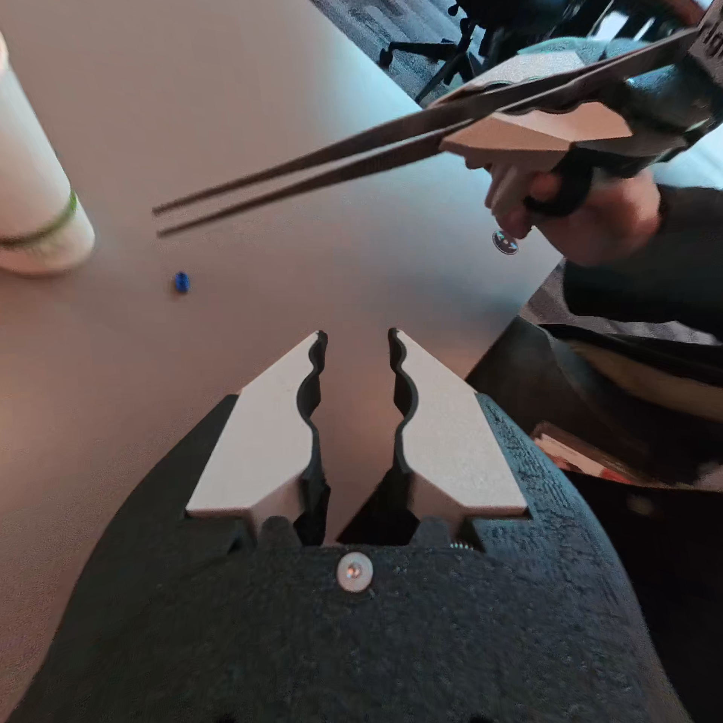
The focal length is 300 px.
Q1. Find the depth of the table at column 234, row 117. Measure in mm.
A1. About 299 millimeters from the camera.

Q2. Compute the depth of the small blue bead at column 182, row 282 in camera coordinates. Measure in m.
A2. It's about 0.226 meters away.

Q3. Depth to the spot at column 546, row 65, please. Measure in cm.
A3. I'd say 17.1 centimeters.

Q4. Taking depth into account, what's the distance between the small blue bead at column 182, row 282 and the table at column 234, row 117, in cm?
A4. Just about 19.6 centimeters.

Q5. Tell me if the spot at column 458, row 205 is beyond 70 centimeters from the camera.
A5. no

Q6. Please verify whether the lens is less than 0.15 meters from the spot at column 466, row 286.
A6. no

